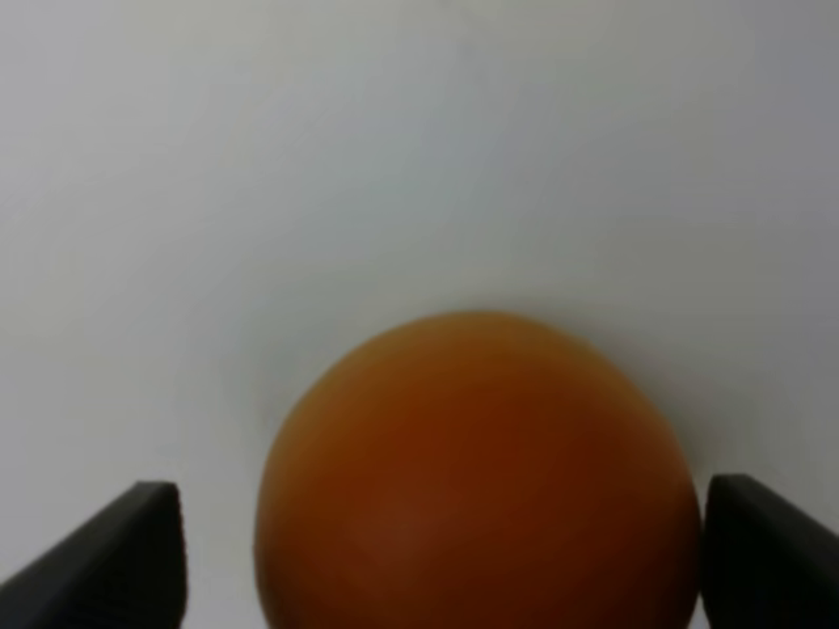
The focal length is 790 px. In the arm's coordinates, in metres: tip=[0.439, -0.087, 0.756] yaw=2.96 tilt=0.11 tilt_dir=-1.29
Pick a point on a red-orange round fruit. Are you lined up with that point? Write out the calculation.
Red-orange round fruit: at (477, 473)
Spot straight below the gripper: (447, 522)
Offset right in the picture ≈ 0.003 m
Offset up in the picture ≈ 0.016 m
Picture right, in the arm's axes = (cos(yaw), sin(yaw)) = (cos(2.96), sin(2.96)) = (-0.984, 0.181)
Picture up, in the arm's axes = (-sin(yaw), cos(yaw)) = (-0.181, -0.984)
Move = offset right × picture right + offset up × picture up = 0.003 × (-0.984, 0.181) + 0.016 × (-0.181, -0.984) = (-0.006, -0.015) m
Goal = tip + move = (0.439, -0.087) + (-0.006, -0.015) = (0.433, -0.102) m
Distance to move = √((-0.006)² + (-0.015)²) = 0.016 m
Lined up (within 0.02 m)? 0.016 < 0.02, so yes
